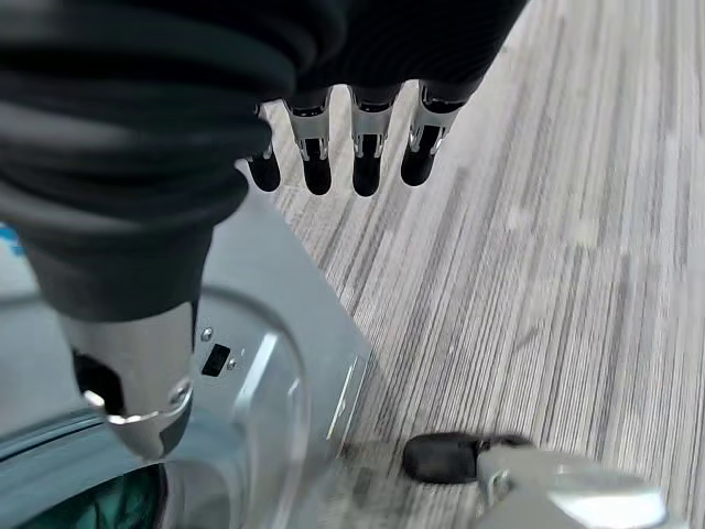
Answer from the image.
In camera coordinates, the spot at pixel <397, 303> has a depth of 24 in.
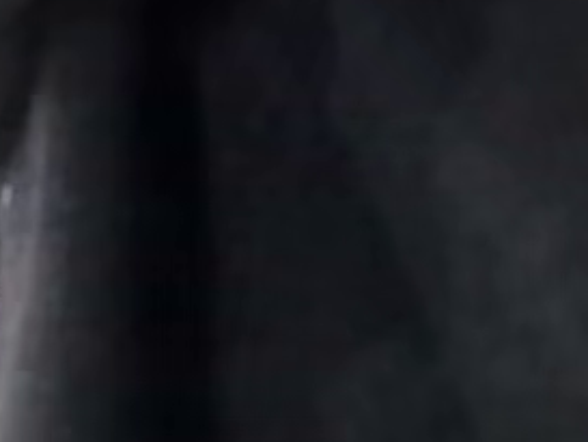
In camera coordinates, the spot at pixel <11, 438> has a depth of 2 in.
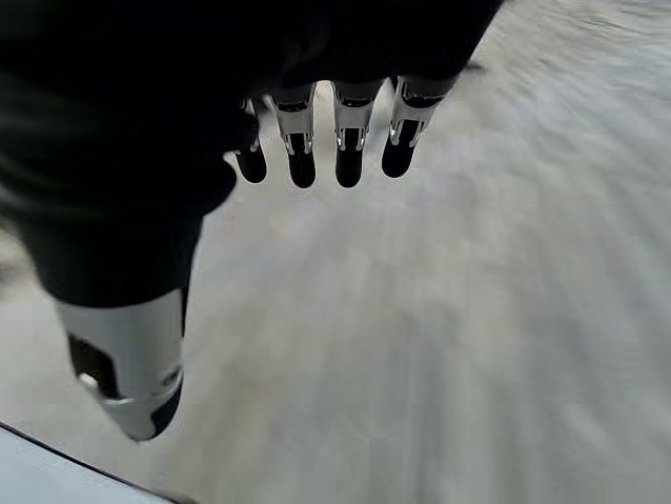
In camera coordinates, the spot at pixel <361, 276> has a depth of 32 in.
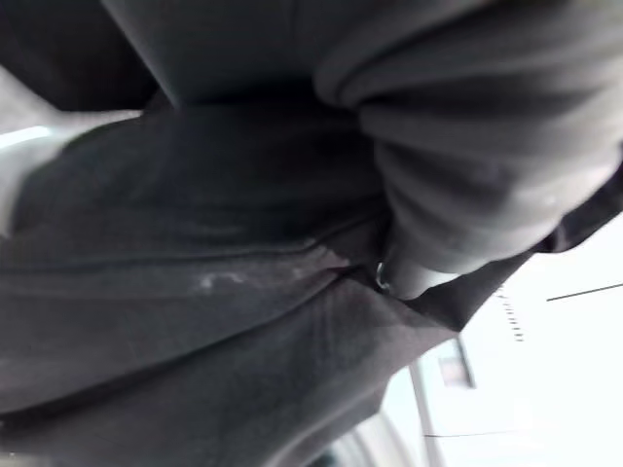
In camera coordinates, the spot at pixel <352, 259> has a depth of 3 in.
